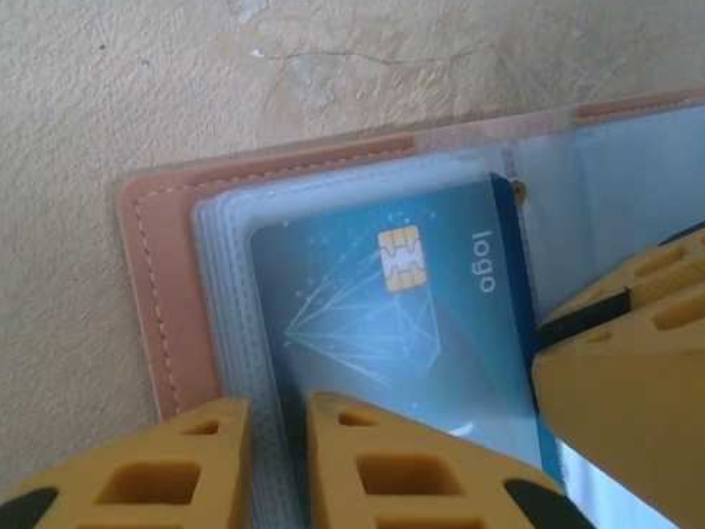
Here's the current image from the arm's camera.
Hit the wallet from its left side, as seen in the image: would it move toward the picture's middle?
yes
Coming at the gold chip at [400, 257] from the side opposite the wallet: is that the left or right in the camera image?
right
